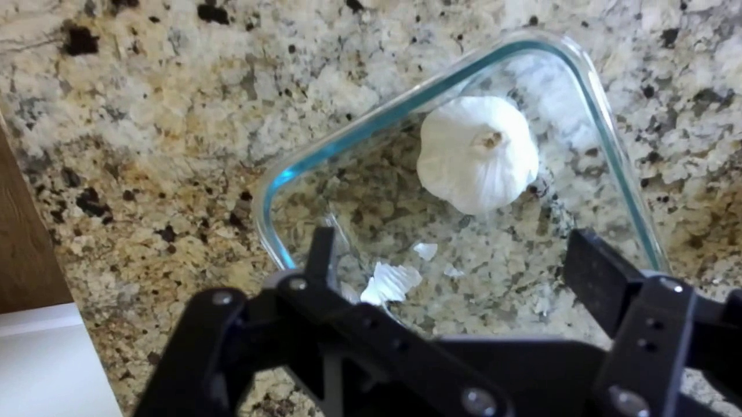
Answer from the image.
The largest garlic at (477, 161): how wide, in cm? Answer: It's about 5.9 cm across.
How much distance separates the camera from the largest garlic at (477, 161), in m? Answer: It's roughly 0.204 m from the lens.
